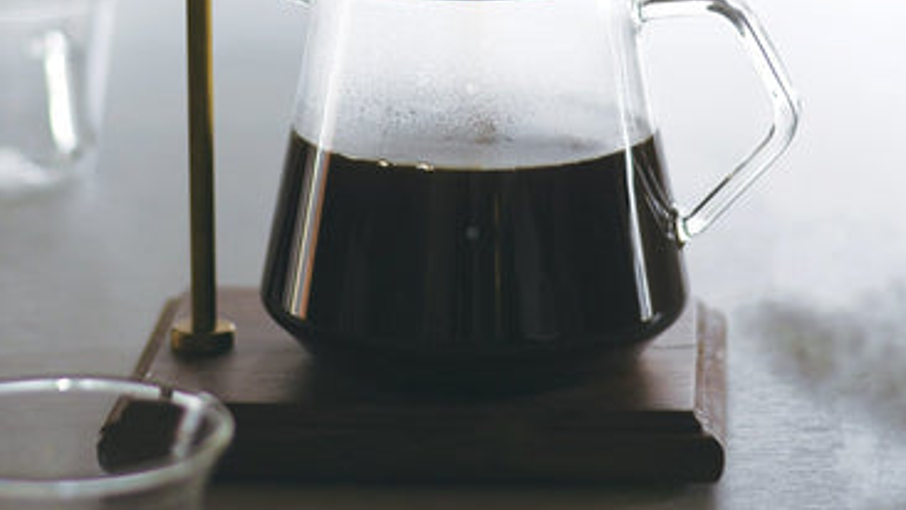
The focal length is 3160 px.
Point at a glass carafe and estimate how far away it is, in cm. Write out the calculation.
Pixel: (486, 157)
Edge pixels: (263, 295), (743, 8)
Size in pixels = sqrt((743 - 263)**2 + (295 - 8)**2) = 559 px
Actual size ~ 14.4 cm
Distance from the camera = focal length * actual size / size in pixels = 3160 * 14.4 / 559 = 81.4 cm
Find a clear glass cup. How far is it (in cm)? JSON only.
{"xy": [1, 68], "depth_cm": 104.3}
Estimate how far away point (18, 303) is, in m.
0.943
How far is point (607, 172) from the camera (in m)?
0.817
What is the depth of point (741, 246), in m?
0.991
